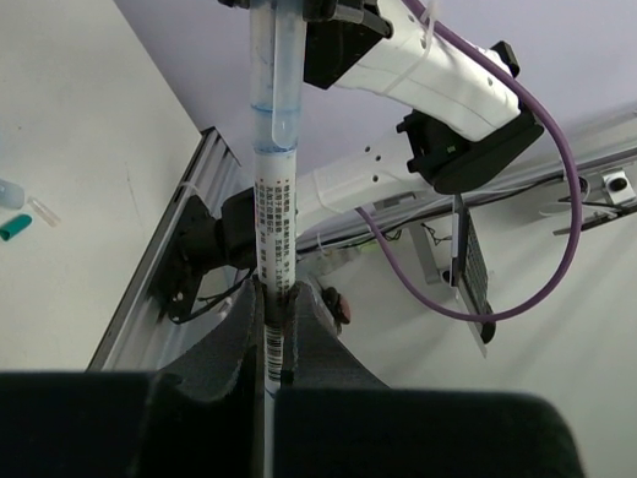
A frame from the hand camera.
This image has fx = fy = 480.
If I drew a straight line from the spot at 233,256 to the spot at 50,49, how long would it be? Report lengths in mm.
about 314 millimetres
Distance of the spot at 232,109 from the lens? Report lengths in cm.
about 82.5 centimetres
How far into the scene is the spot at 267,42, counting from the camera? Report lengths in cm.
about 10.1 centimetres
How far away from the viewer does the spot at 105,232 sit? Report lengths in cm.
about 52.6 centimetres
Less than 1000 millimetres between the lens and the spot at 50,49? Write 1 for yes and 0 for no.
1
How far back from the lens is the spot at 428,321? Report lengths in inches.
about 51.5 inches
